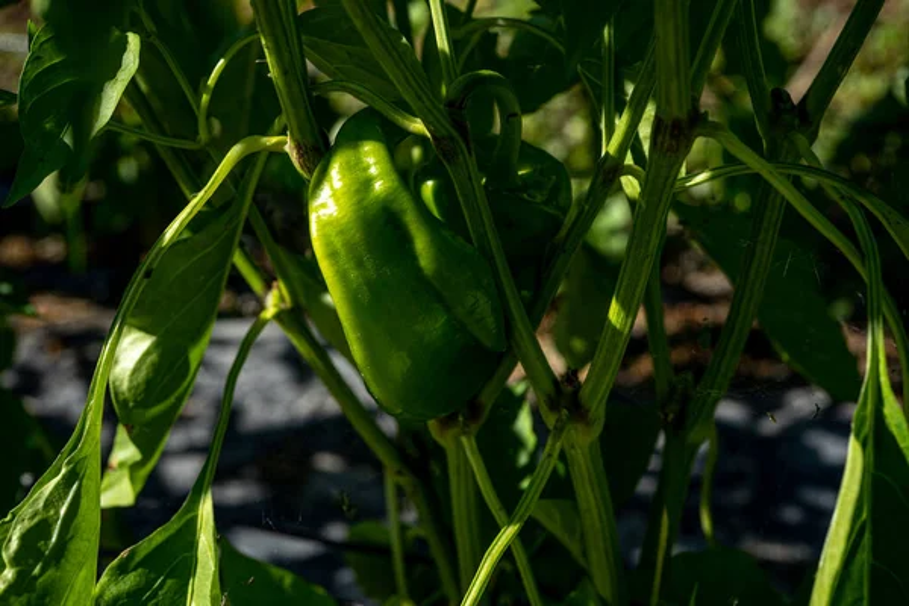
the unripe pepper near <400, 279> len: 9.5cm
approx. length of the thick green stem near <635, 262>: 10.6cm
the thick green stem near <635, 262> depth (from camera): 53.3cm
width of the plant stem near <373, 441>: 0.8cm
